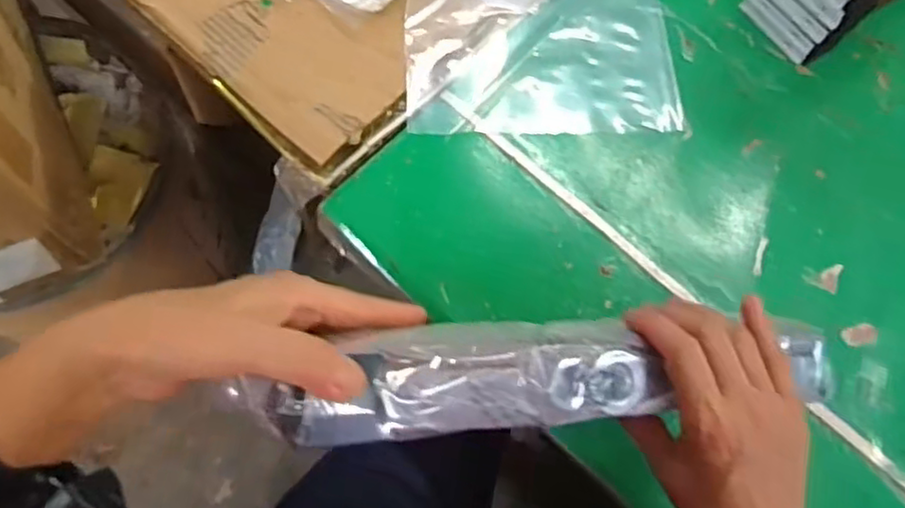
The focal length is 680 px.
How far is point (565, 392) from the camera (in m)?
0.371
